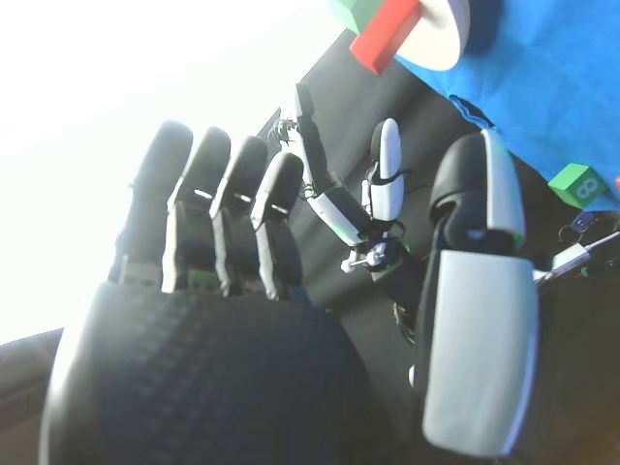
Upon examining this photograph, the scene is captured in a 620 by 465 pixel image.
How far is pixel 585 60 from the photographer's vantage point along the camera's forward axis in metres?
0.190

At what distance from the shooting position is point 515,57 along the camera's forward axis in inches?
9.40

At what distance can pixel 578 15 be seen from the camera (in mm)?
166

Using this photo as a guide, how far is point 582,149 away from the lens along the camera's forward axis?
0.920 ft

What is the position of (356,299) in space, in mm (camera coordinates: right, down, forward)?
(95, 113, 831)

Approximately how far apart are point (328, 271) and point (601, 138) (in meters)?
0.640

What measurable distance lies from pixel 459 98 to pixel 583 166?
164 millimetres

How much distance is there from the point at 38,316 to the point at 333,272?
25.21 inches

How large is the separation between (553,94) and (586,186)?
110 millimetres

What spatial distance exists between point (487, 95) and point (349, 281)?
0.553 metres

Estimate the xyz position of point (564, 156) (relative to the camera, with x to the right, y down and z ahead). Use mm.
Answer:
(246, -100, 318)

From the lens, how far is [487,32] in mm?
235

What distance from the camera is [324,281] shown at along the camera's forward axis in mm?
853

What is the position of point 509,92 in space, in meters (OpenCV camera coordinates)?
(0.175, -0.151, 0.292)

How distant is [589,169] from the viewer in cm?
29.3

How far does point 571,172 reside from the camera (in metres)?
0.310

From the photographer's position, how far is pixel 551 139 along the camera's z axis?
307 millimetres
